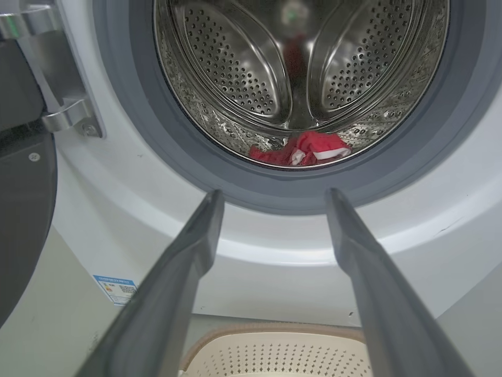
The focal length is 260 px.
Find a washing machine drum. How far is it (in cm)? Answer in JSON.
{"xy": [240, 74], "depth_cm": 60.7}
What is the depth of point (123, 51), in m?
0.214
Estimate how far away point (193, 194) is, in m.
0.316
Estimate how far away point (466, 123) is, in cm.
23.4
